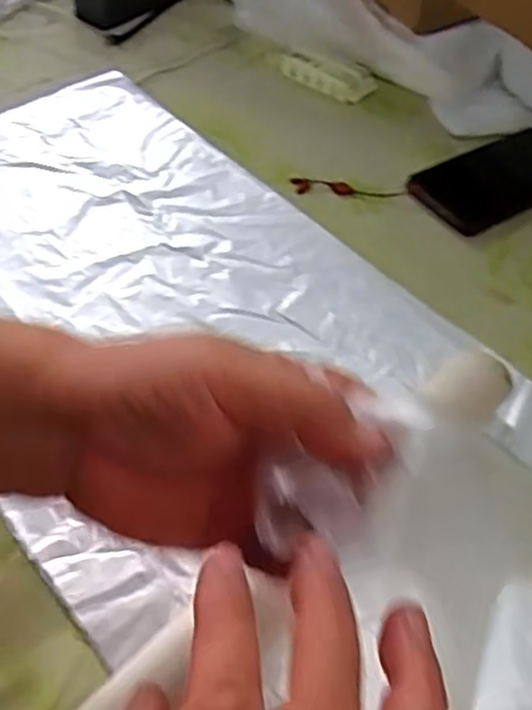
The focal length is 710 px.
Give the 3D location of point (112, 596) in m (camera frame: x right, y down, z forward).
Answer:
(-0.079, 0.122, 0.374)

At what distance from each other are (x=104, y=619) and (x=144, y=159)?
375 millimetres

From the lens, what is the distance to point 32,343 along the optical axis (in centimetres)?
27.7

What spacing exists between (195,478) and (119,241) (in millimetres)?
309

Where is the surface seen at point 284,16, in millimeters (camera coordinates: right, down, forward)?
(20, -356, 719)

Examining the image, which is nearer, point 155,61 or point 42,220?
point 42,220

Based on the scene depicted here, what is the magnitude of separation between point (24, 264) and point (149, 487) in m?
0.30

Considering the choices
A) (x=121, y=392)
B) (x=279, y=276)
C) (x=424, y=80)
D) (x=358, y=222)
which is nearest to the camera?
(x=121, y=392)

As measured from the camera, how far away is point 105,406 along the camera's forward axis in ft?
0.85

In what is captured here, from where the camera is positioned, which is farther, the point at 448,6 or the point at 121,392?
the point at 448,6

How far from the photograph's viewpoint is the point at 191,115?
0.66 metres

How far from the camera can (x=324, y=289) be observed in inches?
20.71

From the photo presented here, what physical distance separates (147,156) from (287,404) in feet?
1.32

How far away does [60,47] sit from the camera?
71.5cm

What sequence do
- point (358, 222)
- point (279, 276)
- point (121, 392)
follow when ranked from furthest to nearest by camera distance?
point (358, 222), point (279, 276), point (121, 392)

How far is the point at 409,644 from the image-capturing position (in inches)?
9.06

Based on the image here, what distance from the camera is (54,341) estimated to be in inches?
10.94

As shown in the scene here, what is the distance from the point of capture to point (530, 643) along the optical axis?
14.56 inches

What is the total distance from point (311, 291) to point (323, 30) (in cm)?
33.3

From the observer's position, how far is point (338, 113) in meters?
0.66

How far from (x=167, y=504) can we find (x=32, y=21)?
67.1 centimetres

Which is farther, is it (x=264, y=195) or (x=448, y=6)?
(x=448, y=6)

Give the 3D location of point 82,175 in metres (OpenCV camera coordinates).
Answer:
(-0.156, -0.152, 0.585)
